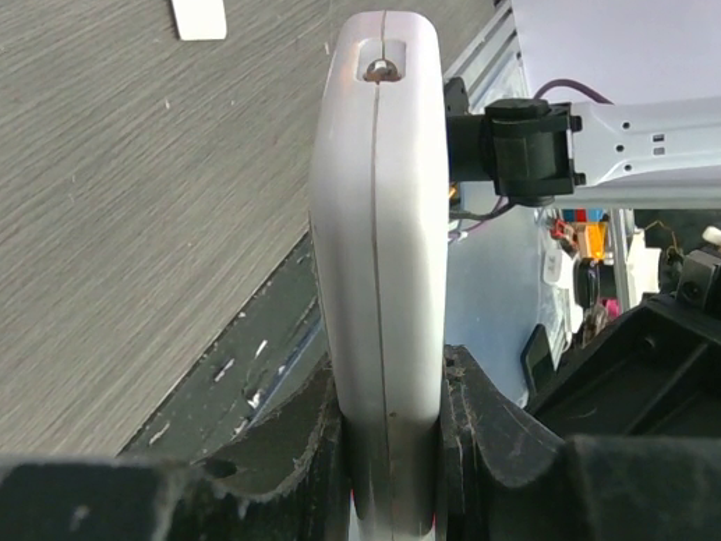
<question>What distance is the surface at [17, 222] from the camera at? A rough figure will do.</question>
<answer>roughly 28 cm</answer>
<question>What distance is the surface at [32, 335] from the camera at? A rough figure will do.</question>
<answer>roughly 29 cm</answer>
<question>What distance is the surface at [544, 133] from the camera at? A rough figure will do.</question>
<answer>roughly 48 cm</answer>
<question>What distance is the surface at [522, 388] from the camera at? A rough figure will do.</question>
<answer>roughly 87 cm</answer>
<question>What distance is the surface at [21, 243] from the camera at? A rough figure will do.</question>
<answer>roughly 28 cm</answer>
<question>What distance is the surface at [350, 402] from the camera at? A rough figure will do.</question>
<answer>roughly 9 cm</answer>
